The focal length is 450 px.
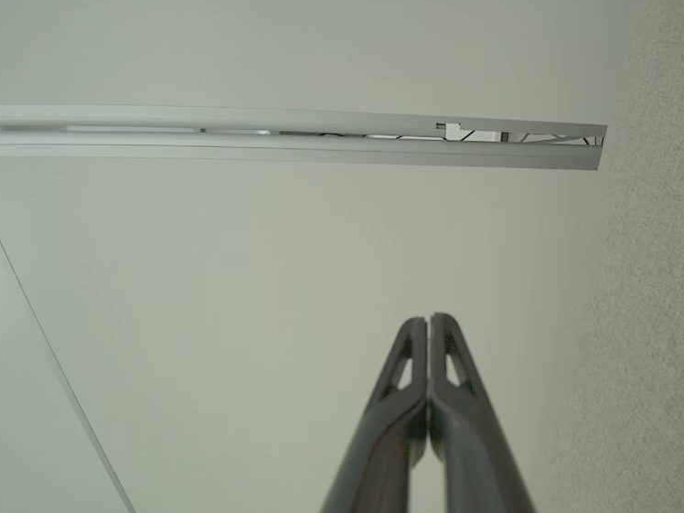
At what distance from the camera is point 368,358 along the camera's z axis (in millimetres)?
899

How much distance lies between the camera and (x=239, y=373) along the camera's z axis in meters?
0.972

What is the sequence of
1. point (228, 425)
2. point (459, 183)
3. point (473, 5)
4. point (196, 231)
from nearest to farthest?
point (473, 5)
point (459, 183)
point (196, 231)
point (228, 425)

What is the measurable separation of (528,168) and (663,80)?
1.422ft

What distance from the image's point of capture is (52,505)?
1.284 m

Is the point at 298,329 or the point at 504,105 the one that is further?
the point at 298,329

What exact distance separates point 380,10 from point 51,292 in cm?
80.0

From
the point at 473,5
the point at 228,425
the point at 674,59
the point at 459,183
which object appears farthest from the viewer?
the point at 228,425

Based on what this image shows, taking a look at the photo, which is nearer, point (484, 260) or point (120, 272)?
point (484, 260)

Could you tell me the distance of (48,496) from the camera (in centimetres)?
126.6

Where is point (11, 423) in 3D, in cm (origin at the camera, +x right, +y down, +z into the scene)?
(-76.8, 39.4, 114.4)

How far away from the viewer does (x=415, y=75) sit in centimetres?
65.8

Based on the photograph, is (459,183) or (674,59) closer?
(674,59)

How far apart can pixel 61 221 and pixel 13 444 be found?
0.672m

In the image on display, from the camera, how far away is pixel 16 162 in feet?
2.766

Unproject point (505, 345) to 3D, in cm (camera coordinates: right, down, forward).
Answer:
(31.5, 17.2, 82.6)

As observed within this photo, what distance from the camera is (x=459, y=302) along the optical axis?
0.802 meters

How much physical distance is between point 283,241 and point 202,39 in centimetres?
32.1

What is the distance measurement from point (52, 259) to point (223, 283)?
12.49 inches

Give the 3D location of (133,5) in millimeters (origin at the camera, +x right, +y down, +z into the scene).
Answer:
(-287, -350, 700)

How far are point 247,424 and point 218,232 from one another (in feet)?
1.538

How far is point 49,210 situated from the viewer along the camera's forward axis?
2.863ft

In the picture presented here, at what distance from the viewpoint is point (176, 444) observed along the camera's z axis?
3.615 feet
